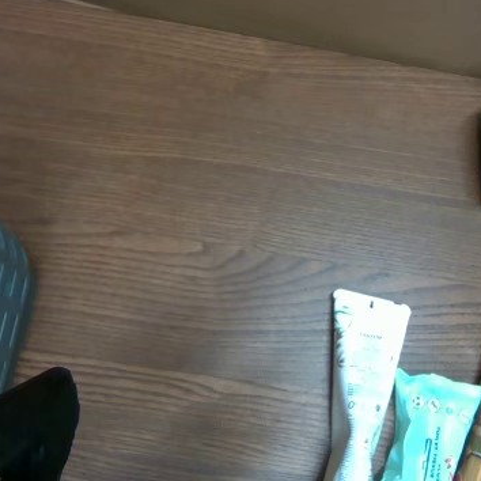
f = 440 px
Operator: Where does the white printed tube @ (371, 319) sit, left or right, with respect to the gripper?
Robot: Right.
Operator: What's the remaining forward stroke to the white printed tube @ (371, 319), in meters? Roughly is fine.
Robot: 0.27 meters.
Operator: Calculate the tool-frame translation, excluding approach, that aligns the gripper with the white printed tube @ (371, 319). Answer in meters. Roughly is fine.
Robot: Right by 0.07 meters, down by 0.18 meters.
